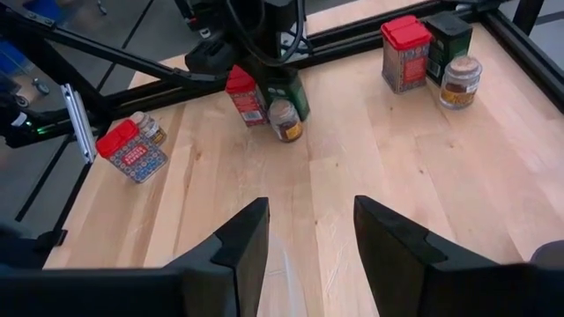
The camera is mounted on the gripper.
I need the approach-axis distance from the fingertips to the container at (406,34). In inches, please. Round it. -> Around 12in
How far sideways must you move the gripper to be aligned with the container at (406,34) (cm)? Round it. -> 15cm right
